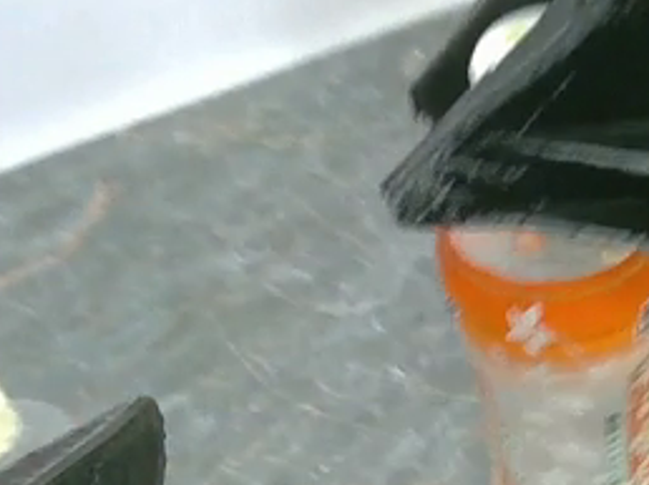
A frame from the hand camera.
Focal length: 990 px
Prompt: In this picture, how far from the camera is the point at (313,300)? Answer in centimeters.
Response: Its depth is about 64 centimeters.

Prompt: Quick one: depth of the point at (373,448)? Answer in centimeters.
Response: Close to 56 centimeters.

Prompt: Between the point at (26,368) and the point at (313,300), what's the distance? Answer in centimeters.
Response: approx 18 centimeters

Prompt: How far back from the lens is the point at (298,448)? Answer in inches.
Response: Approximately 22 inches.

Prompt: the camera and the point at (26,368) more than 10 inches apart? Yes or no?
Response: Yes.

